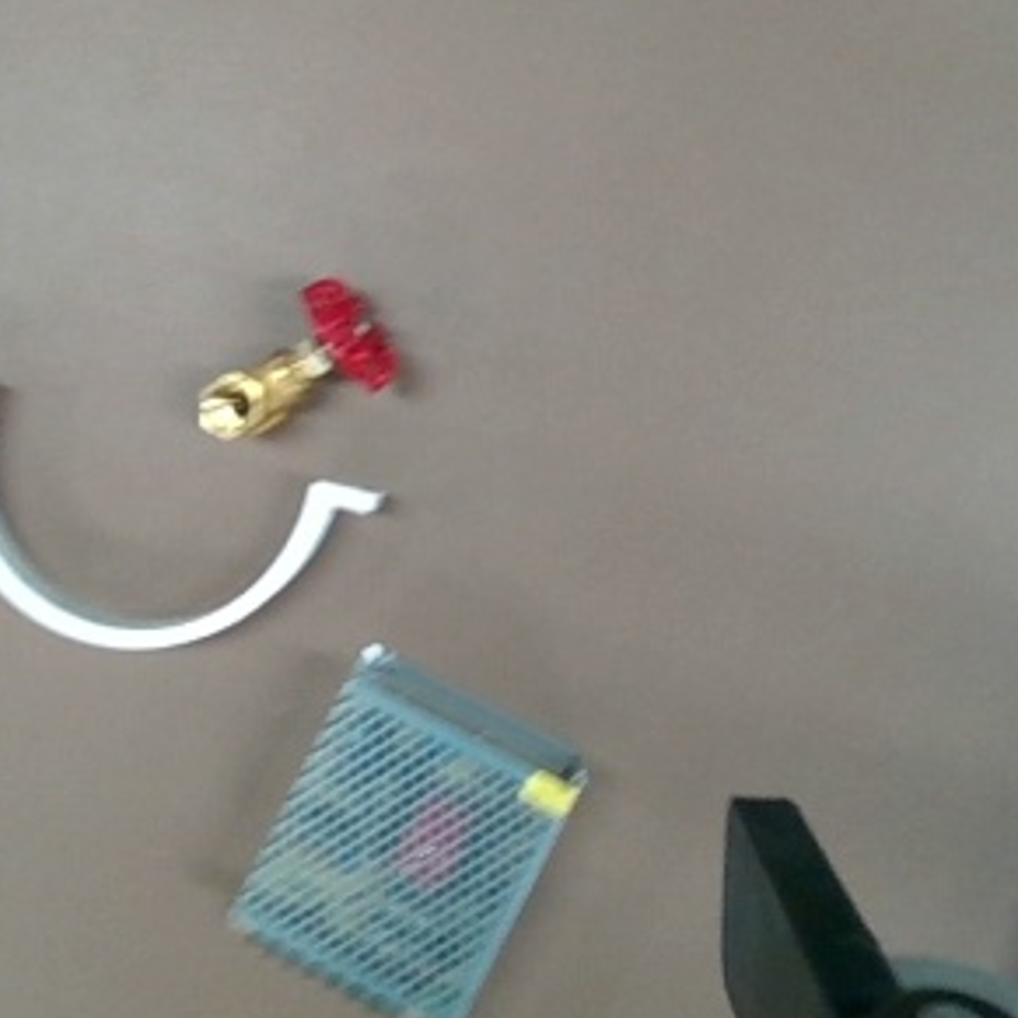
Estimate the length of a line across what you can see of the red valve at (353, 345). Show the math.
Real size ≈ 5.0 cm
Endpoints: (315, 281), (380, 389)
Size in pixels = √((380 - 315)² + (389 - 281)²) = 126 px
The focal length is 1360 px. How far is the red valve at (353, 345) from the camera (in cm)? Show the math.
Distance = focal length × real size / size in pixels = 1360 × 5.0 / 126 = 54.0 cm
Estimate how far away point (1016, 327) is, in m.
0.548
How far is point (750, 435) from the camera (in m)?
0.557
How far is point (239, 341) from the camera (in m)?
0.575
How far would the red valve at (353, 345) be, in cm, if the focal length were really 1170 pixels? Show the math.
Distance = focal length × real size / size in pixels = 1170 × 5.0 / 126 = 46.4 cm
